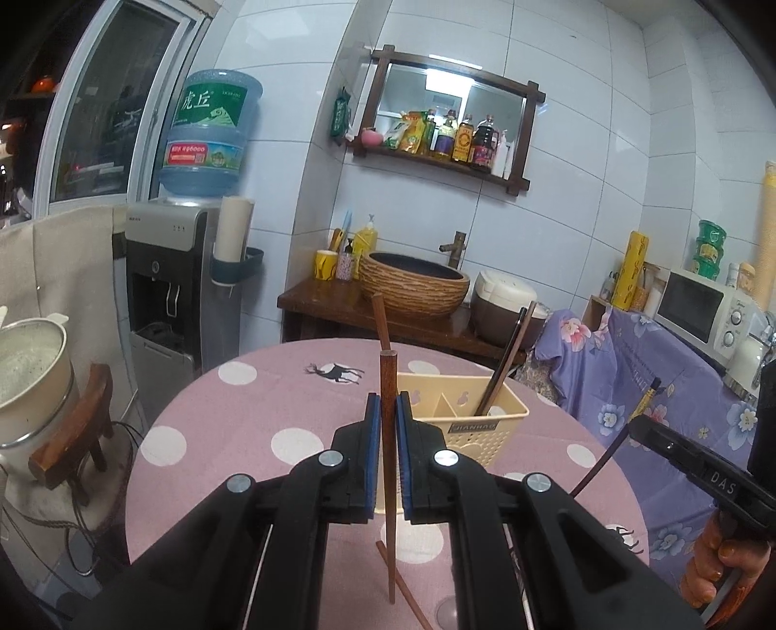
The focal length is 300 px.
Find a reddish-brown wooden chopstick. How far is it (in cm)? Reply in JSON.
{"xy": [389, 378], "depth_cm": 11.3}
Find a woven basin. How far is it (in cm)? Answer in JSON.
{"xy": [415, 286], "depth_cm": 85.4}
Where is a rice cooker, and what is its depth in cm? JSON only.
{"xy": [505, 303], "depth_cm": 79.3}
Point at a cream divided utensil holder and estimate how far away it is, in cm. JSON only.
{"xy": [485, 422], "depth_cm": 25.3}
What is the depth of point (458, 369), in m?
0.673
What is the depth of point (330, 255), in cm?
110.3
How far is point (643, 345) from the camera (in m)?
0.799
